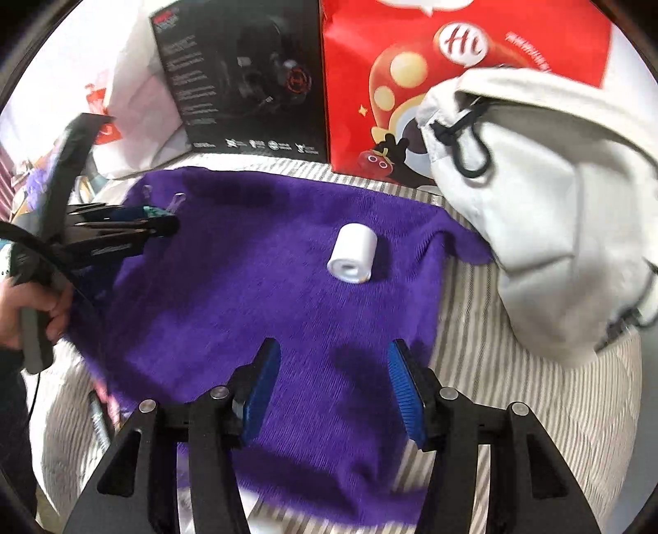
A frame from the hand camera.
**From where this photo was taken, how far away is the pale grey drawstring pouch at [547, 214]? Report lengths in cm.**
~9.4cm

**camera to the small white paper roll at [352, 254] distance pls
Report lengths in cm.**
~16.2cm

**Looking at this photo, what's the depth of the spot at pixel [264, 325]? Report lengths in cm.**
~16.8cm

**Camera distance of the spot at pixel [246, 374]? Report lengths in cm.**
~8.6cm

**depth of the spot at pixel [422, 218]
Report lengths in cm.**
~16.7cm

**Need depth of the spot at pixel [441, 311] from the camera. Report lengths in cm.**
~17.4cm

